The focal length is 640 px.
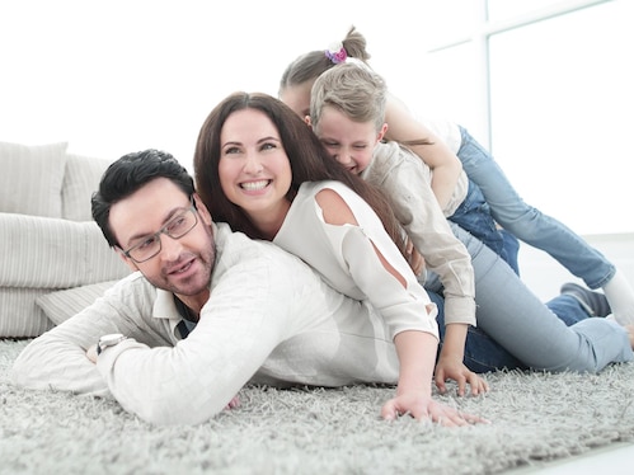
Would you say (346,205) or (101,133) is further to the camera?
(101,133)

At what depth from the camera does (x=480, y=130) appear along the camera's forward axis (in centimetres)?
544

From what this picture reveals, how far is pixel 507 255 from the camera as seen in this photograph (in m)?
2.13

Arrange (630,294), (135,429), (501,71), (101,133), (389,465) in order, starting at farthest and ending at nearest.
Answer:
(501,71) > (101,133) > (630,294) > (135,429) > (389,465)

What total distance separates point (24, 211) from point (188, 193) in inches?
86.4

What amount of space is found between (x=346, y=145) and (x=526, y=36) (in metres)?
4.18

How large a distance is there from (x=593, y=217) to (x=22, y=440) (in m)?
4.53

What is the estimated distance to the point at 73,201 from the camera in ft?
11.3

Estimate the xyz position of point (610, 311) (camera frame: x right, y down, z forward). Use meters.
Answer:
(1.07, 0.27, 2.38)

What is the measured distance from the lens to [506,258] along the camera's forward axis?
2.13 m

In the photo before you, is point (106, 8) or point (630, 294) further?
point (106, 8)

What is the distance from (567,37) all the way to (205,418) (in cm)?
474

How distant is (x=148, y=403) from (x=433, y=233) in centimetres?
81

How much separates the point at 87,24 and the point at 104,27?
13 cm

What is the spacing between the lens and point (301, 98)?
1.89m

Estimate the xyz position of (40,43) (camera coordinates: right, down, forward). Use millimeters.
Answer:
(-1830, -1280, 4221)

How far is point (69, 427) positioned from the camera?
1.02 m

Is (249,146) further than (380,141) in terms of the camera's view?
No

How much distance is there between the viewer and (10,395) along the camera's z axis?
4.25ft

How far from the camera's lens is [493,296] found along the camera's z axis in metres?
1.75

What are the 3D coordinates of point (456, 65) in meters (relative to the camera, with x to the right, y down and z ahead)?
(1.24, -1.52, 5.73)

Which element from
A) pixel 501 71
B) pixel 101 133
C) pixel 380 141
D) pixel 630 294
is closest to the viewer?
pixel 380 141

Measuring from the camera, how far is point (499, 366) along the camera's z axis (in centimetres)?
182
